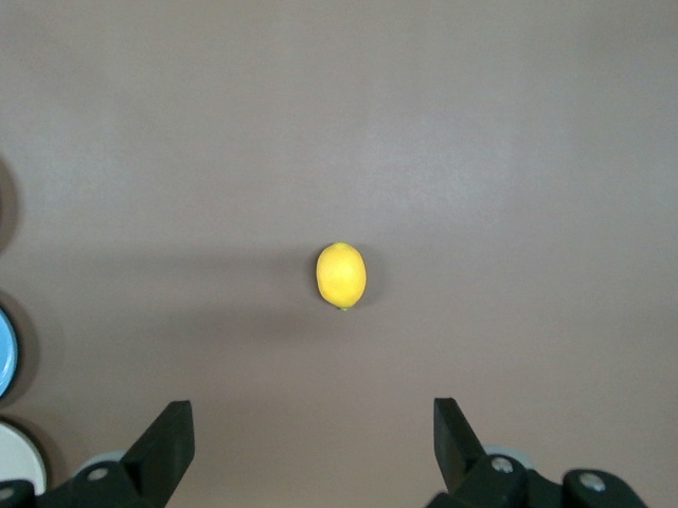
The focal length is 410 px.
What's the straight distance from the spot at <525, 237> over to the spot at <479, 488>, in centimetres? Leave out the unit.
50.7
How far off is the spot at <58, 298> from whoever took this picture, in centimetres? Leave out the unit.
56.7
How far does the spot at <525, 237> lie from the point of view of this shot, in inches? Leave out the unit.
21.6
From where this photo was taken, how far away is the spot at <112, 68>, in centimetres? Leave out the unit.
53.2
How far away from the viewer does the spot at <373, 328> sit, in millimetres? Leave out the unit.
565
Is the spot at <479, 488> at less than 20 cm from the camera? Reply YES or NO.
YES
